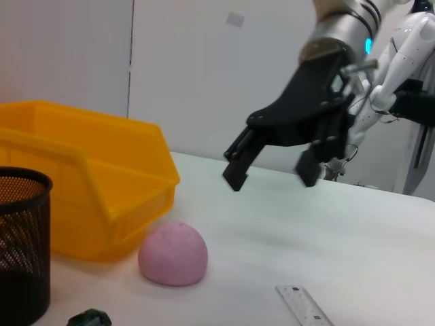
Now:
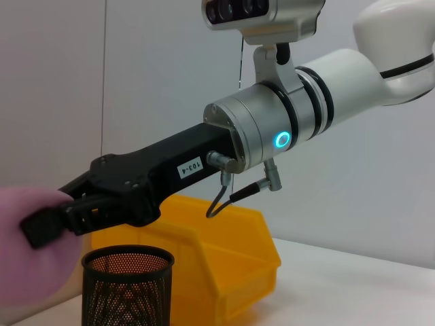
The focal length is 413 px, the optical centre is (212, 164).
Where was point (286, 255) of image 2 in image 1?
[185, 169]
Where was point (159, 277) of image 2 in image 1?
[34, 205]
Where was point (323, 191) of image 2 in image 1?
[223, 104]
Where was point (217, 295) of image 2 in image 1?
[108, 220]
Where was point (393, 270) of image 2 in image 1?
[286, 181]
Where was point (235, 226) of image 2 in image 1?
[130, 142]
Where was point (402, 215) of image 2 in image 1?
hidden
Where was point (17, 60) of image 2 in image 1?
out of view
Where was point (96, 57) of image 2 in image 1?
out of view
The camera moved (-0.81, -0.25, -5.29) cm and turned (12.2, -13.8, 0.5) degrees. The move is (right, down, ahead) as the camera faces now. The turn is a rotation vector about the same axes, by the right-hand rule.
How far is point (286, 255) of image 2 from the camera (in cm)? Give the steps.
In image 1: (185, 169)
Lens distortion: small
With the camera's turn undone = (185, 169) rotated by (-12.2, 13.8, -0.5) degrees = (287, 259)
Shift in y = 259 - 255 = 4 px, too small to triangulate
Depth ~ 77.3 cm
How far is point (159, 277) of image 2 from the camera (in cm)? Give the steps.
In image 1: (34, 205)
Lens distortion: small
With the camera's turn undone = (34, 205) rotated by (-12.2, 13.8, -0.5) degrees = (139, 292)
Shift in x = 139 - 159 = -20 px
Pixels from centre = 139 - 212 = -73 px
Depth = (focal length * move right - pixels from centre * move ahead) / shift = (413 * (-0.81) - (-73) * (-5.29)) / (-20) = (-334.53 - 386.17) / (-20) = -720.7 / (-20) = 36.0 cm
